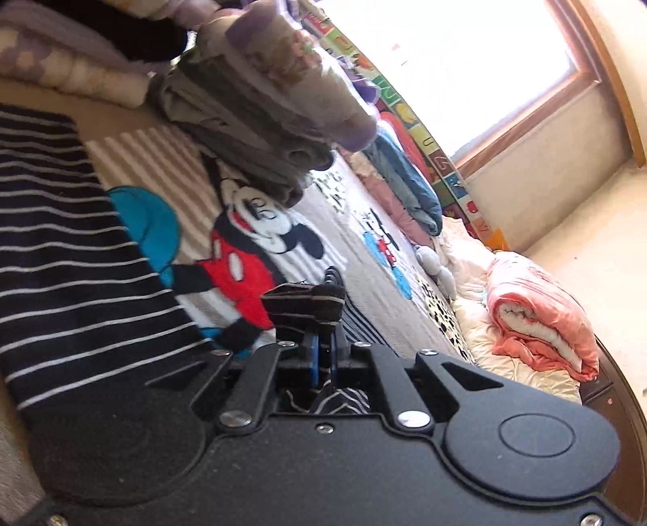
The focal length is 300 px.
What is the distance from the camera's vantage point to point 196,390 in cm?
6.7

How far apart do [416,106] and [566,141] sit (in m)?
1.069

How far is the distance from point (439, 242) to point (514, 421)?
1.350 m

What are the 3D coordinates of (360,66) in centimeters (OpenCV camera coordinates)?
(17.9, -99.7, 132.0)

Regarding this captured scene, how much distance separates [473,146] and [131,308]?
1899mm

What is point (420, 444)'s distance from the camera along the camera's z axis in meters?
0.053

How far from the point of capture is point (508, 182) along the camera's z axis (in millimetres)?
1588

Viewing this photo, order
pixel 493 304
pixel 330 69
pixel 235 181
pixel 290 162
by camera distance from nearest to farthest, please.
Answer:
pixel 330 69 < pixel 235 181 < pixel 290 162 < pixel 493 304

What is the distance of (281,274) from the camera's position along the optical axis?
0.967 feet

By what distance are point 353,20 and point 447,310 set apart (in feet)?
5.020

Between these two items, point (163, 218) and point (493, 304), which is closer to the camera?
point (163, 218)

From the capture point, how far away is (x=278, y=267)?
0.296 meters

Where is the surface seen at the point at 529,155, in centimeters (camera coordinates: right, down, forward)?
(127.2, -65.3, 148.2)

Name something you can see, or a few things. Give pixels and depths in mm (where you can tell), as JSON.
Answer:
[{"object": "folded clothes", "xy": [259, 105], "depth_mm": 317}, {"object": "rolled pink quilt", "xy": [542, 316], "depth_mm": 832}, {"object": "striped garment", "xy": [60, 251]}]

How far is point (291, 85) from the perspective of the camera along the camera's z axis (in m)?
0.262

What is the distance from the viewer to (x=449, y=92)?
1.463 metres

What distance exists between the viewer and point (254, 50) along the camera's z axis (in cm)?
22.7

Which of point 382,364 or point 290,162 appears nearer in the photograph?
point 382,364
